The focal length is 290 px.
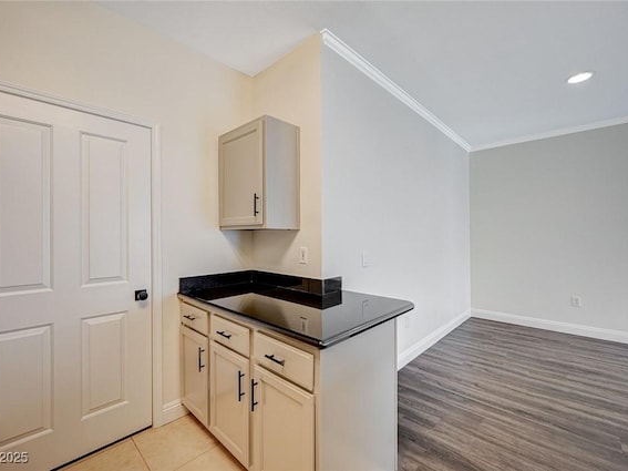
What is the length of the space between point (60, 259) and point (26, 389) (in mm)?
700

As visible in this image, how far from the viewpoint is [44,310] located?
5.33ft

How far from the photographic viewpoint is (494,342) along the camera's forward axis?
3.43 m

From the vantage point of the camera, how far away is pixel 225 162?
223 cm

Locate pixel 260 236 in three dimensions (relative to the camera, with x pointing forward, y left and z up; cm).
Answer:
(250, 46, -1)

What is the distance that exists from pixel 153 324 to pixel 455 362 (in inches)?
110

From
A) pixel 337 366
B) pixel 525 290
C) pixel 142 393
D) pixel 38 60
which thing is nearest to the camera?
pixel 337 366

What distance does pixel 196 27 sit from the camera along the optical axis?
1.97 metres

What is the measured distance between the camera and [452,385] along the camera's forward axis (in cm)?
248

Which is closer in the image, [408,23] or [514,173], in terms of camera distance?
[408,23]

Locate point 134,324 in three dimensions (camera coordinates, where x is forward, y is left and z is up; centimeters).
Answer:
(193, 119, -59)

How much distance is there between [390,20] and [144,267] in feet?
7.60

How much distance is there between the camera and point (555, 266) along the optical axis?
3849mm

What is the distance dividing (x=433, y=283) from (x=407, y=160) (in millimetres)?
1512

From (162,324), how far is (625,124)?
212 inches

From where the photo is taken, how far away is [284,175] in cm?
201

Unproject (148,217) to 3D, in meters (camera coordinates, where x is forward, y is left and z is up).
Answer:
(1.99, 1.13, 0.12)

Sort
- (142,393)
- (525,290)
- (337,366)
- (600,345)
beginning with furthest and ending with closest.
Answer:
(525,290), (600,345), (142,393), (337,366)

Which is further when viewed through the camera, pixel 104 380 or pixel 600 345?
pixel 600 345

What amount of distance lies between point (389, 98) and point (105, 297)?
274cm

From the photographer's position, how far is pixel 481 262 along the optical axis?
4.45m

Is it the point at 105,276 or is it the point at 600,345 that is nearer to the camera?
the point at 105,276

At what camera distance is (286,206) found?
203cm
